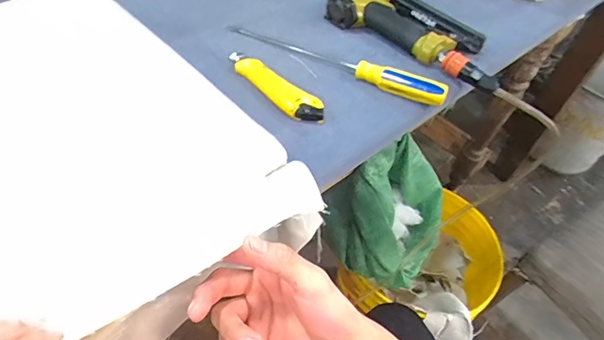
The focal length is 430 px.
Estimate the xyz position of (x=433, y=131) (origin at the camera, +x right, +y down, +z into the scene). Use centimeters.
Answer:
(46.8, -13.8, 153.0)

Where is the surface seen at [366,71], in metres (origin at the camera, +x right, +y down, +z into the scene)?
(0.081, -0.123, 0.538)

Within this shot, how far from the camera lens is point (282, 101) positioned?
0.50m

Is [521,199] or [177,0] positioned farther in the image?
[521,199]

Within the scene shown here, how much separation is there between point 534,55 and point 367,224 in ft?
2.46

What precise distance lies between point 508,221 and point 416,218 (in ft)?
2.78

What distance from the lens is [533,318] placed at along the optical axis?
120.1 cm

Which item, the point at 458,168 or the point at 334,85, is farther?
the point at 458,168

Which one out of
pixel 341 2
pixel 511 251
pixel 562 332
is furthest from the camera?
pixel 511 251

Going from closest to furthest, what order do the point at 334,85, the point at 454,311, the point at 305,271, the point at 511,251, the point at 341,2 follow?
the point at 305,271 → the point at 334,85 → the point at 341,2 → the point at 454,311 → the point at 511,251

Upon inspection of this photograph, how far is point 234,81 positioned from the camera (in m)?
0.53

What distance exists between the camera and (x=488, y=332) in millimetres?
1194

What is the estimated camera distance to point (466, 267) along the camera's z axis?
1.01m

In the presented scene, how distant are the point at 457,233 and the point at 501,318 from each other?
15.51 inches

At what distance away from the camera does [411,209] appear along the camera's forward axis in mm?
733

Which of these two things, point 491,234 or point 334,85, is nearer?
point 334,85

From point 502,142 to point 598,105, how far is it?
0.32m

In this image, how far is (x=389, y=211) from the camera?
2.139ft

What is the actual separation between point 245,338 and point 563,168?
68.47 inches

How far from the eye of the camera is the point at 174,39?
0.57 metres

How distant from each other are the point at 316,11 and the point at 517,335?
106.8cm

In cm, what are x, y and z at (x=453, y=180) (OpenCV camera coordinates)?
(53.5, 3.6, 152.1)

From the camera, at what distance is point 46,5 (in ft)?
1.65
